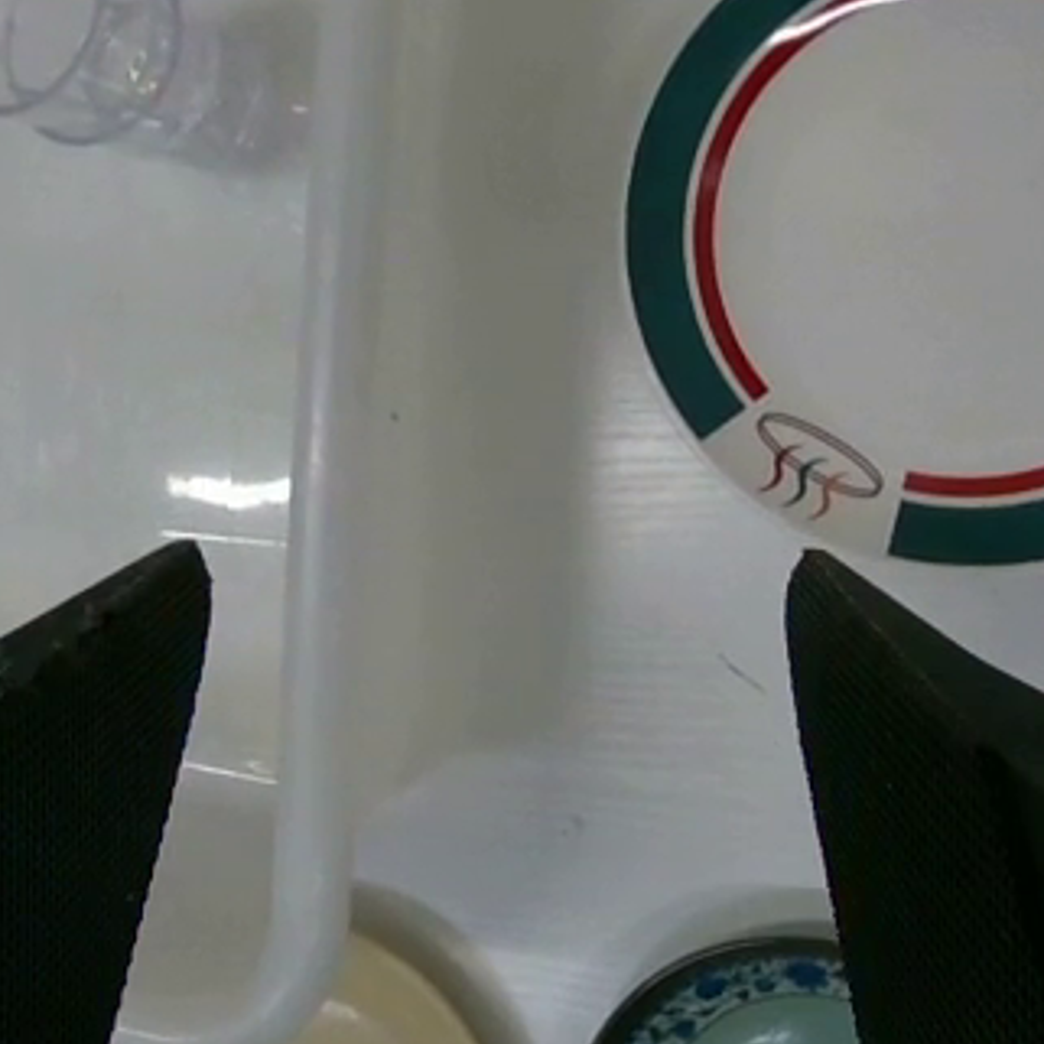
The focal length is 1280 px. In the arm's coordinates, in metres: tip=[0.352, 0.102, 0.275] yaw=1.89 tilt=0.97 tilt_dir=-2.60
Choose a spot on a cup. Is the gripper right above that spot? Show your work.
Cup: pixel (92, 43)
Where the gripper would land: (780, 527)
Offset right in the image ≈ -0.178 m
Offset up in the image ≈ 0.136 m
Image right, in the arm's axes = (cos(yaw), sin(yaw)) = (cos(1.89), sin(1.89)) = (-0.314, 0.949)
Image up, in the arm's axes = (-sin(yaw), cos(yaw)) = (-0.949, -0.314)
Move = offset right × image right + offset up × image up = -0.178 × (-0.314, 0.949) + 0.136 × (-0.949, -0.314) = (-0.073, -0.212) m
Target = tip + move = (0.352, 0.102) + (-0.073, -0.212) = (0.279, -0.110) m
Distance to move = √((-0.073)² + (-0.212)²) = 0.224 m
Lined up (within 0.02 m)? 0.224 ≥ 0.02, so no
